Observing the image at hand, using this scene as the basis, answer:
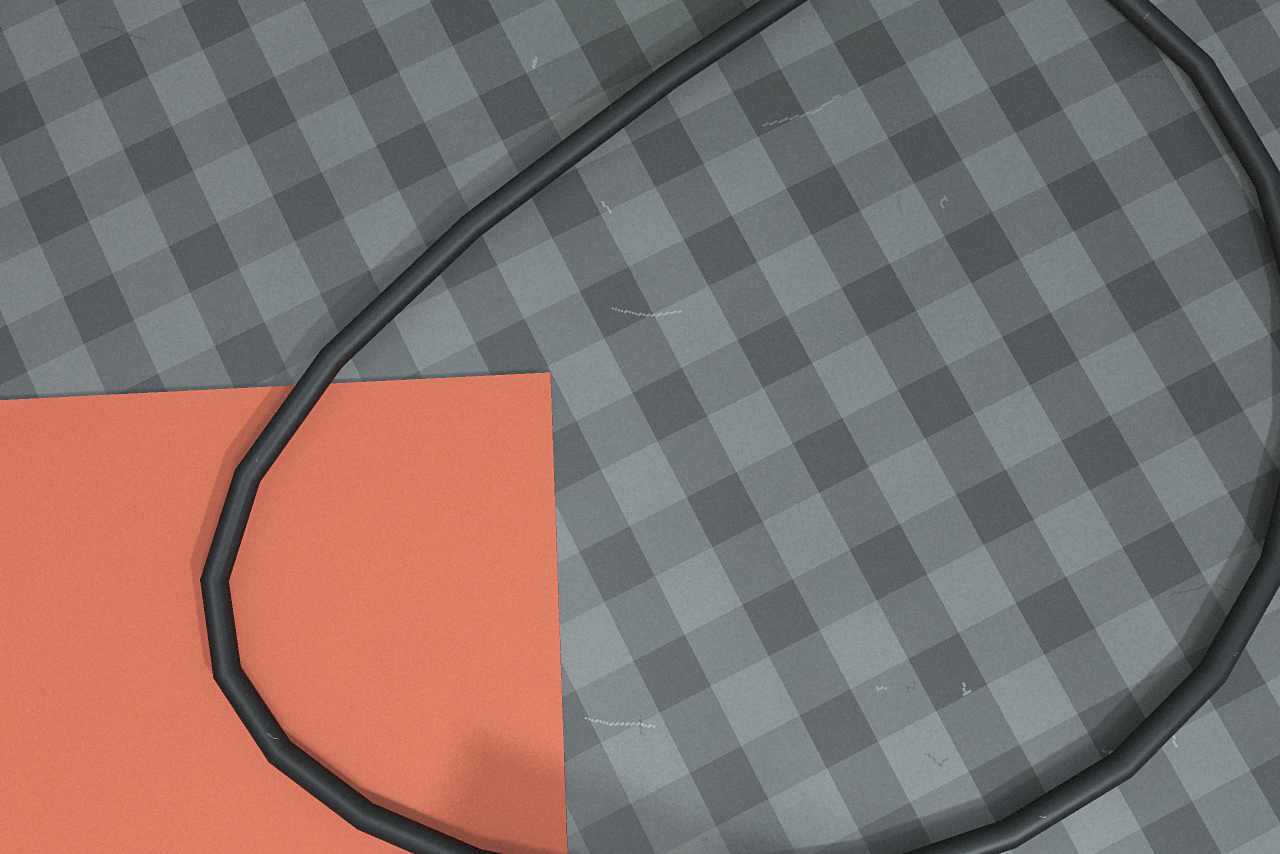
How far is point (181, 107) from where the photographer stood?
0.263 m

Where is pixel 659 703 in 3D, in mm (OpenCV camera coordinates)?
(3, 46, 242)

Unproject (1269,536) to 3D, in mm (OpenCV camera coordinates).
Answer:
(105, 18, 240)

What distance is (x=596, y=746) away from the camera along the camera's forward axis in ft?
0.789

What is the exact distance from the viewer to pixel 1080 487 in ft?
0.808

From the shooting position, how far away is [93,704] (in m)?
0.243

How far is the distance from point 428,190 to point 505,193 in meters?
0.016

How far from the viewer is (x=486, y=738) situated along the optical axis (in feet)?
0.788

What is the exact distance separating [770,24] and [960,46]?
3.5 centimetres

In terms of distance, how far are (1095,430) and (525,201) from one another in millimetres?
107

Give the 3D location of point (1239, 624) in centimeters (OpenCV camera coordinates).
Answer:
(9.8, 3.2, 23.6)

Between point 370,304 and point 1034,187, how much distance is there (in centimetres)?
11.9

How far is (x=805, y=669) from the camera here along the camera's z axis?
0.242 metres

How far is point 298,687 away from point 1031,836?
123 mm

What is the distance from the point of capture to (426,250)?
25.2cm

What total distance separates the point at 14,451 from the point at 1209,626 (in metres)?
0.207

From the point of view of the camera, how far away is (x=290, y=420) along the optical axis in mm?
246

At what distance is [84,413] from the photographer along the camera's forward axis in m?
0.252
